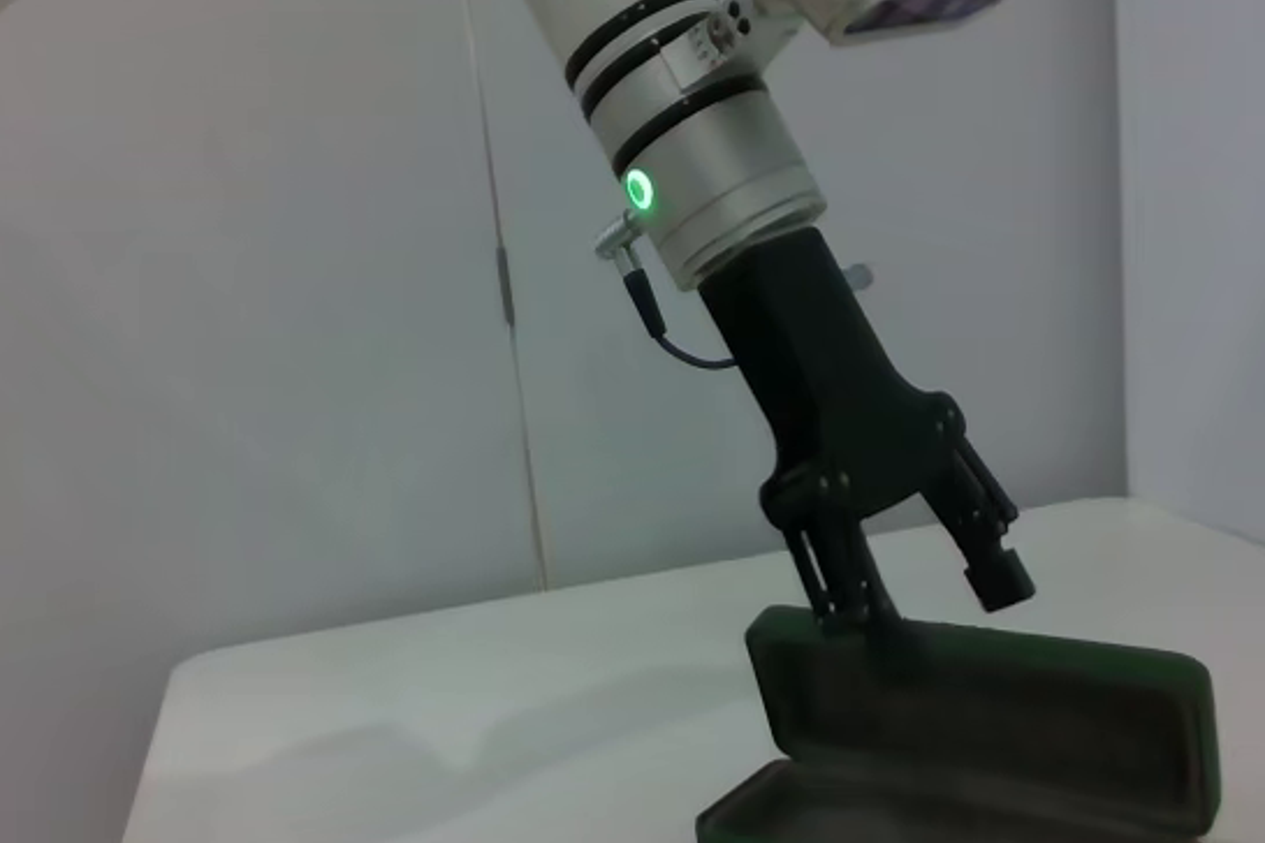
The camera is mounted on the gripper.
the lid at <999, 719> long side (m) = 0.165
